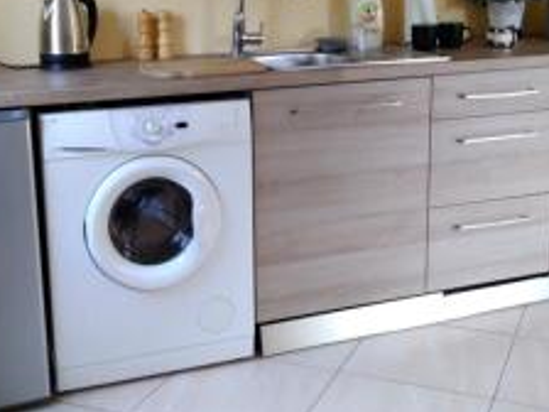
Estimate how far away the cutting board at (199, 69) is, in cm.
263.1
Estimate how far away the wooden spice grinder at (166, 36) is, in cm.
283.6
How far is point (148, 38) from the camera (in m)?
2.820
